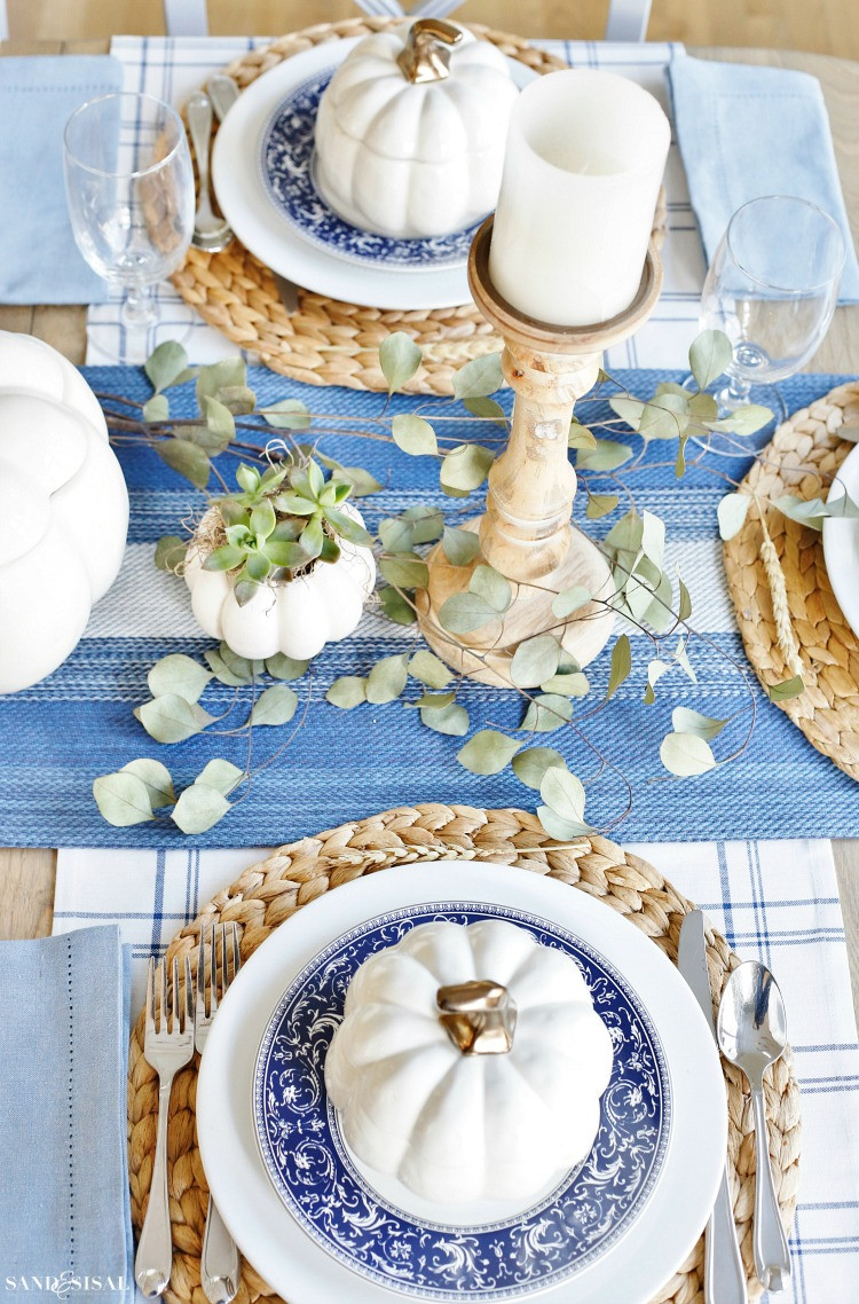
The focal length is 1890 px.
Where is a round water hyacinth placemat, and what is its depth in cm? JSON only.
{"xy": [324, 319], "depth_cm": 126.8}
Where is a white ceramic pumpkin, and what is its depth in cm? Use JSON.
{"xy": [458, 1086], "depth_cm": 90.0}
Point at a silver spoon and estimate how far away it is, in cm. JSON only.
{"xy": [755, 1057], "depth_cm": 101.2}
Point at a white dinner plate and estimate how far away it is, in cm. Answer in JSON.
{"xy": [286, 233], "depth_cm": 127.6}
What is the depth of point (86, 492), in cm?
109.2
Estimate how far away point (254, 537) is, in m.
1.06
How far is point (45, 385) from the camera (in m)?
1.10
